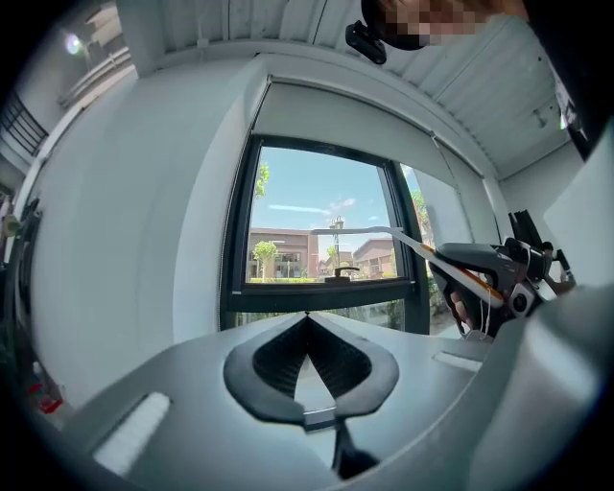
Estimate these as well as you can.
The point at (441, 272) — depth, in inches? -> 5.5 inches
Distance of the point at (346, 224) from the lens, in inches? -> 27.1 inches
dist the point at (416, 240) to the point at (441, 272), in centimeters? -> 64.6 centimeters
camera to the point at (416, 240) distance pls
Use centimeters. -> 64.7 centimeters
